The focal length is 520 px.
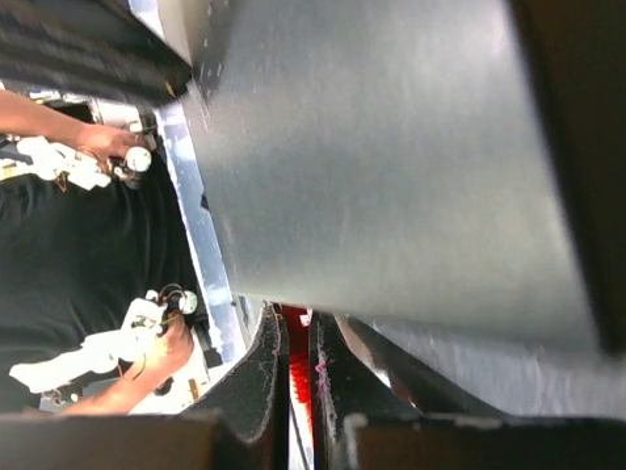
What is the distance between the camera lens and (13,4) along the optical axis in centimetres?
10.1

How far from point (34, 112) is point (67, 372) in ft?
1.519

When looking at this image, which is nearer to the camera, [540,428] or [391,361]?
[540,428]

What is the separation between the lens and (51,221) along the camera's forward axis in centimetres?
88.4

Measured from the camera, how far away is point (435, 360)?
9.5 centimetres

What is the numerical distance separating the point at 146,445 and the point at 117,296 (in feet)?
3.106

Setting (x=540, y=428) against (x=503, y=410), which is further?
(x=503, y=410)

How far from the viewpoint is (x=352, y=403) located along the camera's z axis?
81mm

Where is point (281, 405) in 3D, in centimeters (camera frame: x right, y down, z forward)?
(-0.5, 2.7, 8.0)

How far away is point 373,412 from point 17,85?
10.2cm

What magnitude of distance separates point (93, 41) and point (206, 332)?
0.873 metres

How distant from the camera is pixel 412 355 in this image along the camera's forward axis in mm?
104

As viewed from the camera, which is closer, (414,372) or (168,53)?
(414,372)

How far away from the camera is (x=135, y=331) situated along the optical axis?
34.65 inches

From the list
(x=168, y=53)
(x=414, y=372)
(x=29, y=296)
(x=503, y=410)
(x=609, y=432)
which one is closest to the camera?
(x=609, y=432)

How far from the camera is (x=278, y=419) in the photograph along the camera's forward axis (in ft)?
0.241

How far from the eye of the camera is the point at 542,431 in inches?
1.32

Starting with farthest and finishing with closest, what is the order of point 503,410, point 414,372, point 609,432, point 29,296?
point 29,296 > point 414,372 > point 503,410 > point 609,432

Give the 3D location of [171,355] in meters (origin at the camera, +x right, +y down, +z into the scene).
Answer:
(-0.253, 0.214, 0.906)

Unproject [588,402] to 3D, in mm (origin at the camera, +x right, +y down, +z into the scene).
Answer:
(33, 20, 60)

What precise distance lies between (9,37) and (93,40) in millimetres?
16

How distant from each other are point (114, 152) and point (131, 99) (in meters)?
0.874

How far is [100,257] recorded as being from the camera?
902mm
